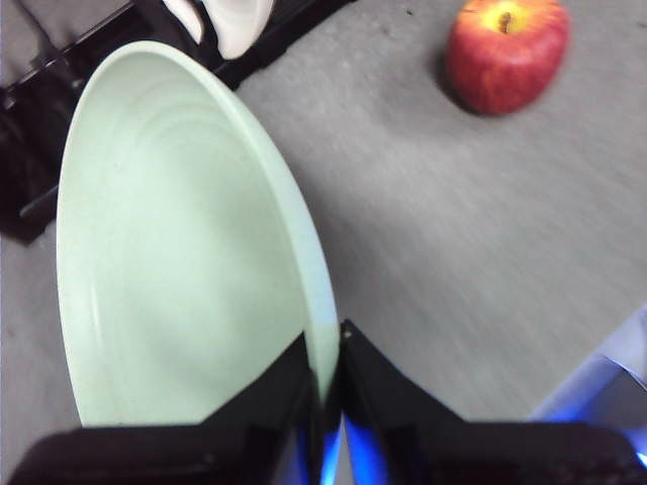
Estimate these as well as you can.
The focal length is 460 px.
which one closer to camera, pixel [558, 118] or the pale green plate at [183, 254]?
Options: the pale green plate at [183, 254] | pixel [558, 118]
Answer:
the pale green plate at [183, 254]
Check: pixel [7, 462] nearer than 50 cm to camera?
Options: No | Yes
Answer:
Yes
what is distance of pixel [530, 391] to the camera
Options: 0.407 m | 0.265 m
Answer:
0.265 m
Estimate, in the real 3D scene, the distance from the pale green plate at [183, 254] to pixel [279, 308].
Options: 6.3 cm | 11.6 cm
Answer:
6.3 cm
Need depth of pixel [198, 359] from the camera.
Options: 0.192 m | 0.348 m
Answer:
0.192 m
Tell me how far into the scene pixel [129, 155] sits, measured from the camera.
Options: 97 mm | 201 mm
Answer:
201 mm
